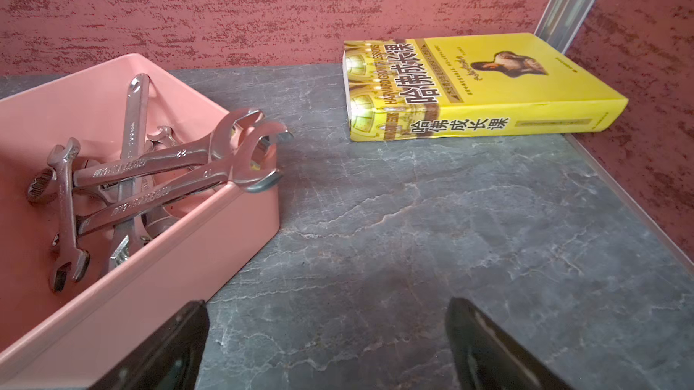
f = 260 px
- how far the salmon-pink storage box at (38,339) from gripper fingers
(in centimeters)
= 11.0
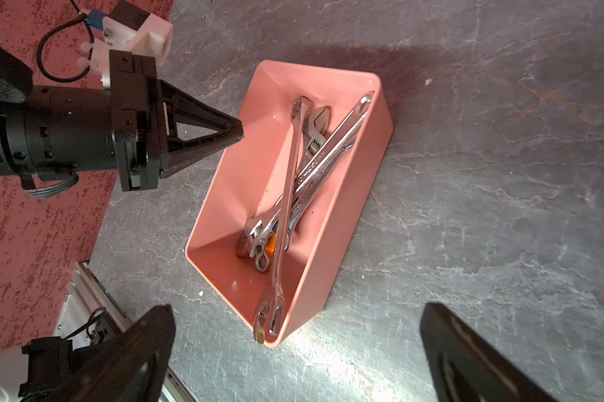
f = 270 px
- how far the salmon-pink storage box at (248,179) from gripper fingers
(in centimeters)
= 26.5
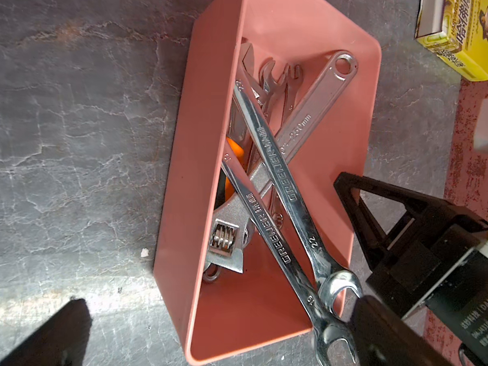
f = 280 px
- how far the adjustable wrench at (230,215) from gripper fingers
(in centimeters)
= 13.7
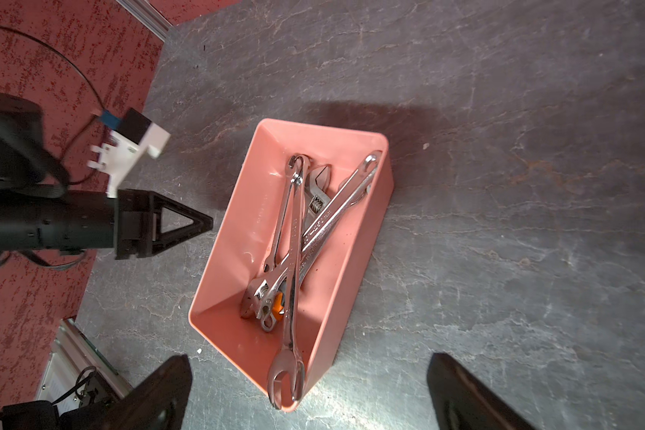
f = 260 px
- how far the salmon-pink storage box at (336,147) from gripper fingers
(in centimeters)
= 22.4
